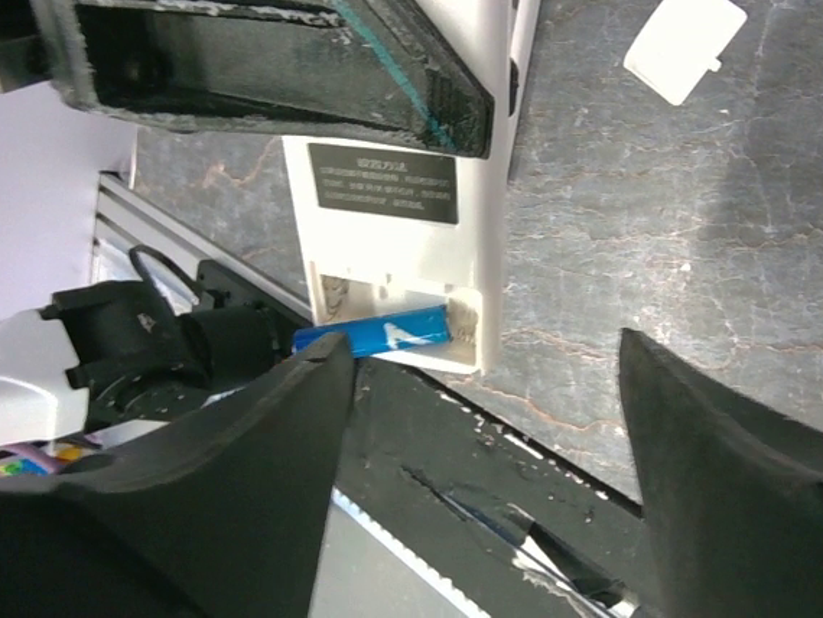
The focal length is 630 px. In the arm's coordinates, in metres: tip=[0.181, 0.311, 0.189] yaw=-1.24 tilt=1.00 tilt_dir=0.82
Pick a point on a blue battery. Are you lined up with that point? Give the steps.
Blue battery: at (405, 329)
Going straight down, the gripper lands at: (709, 292)
Offset right in the image ≈ -0.029 m
Offset up in the image ≈ 0.001 m
Image right, in the arm's axes = (cos(yaw), sin(yaw)) = (cos(-1.24), sin(-1.24)) = (0.325, -0.946)
Image up, in the arm's axes = (-sin(yaw), cos(yaw)) = (0.946, 0.325)
Move = offset right × image right + offset up × image up = -0.029 × (0.325, -0.946) + 0.001 × (0.946, 0.325) = (-0.008, 0.028) m
Target = tip + move = (0.181, 0.311) + (-0.008, 0.028) = (0.173, 0.339) m
Distance to move = √((-0.008)² + 0.028²) = 0.029 m
Lined up (within 0.02 m)? 0.029 ≥ 0.02, so no
